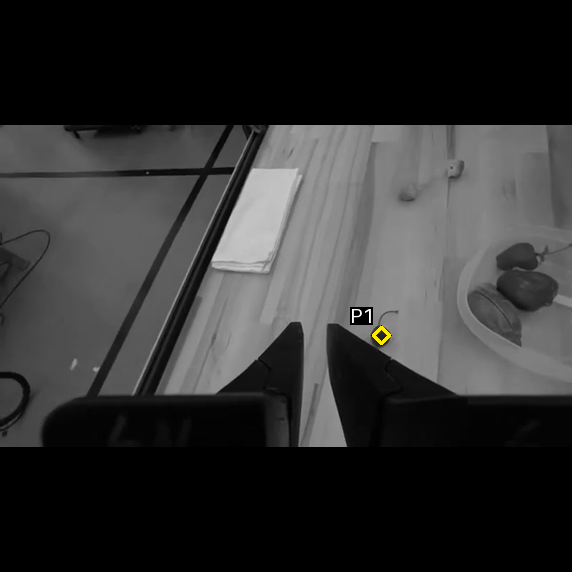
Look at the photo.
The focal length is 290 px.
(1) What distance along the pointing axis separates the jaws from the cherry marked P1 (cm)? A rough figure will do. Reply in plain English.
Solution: Depth-wise, along the approach, the cherry marked P1 lies in front of the fingers by 24 cm.
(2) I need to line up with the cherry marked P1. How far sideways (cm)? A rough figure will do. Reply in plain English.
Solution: The sideways correction needed to align the end effector with the cherry marked P1 is 11 cm right.
